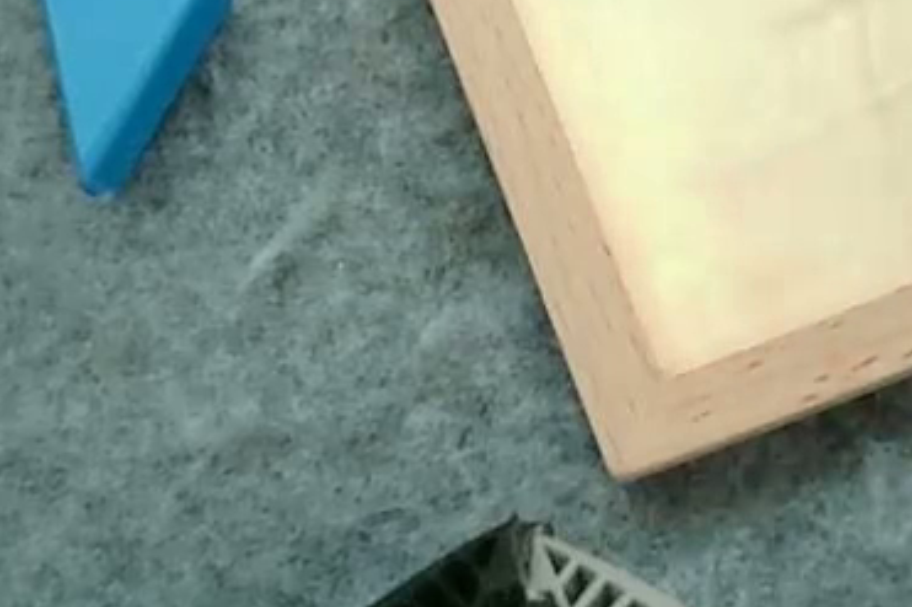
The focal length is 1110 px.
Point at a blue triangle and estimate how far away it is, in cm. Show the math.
Pixel: (124, 23)
Endpoints: (51, 43), (229, 7)
Span in the image = sqrt((229 - 51)**2 + (43 - 7)**2) = 182 px
Actual span ~ 2.4 cm
Distance = focal length * actual span / span in the image = 1110 * 2.4 / 182 = 14.6 cm
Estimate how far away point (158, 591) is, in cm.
14.6
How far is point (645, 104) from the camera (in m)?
0.14
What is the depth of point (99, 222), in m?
0.15
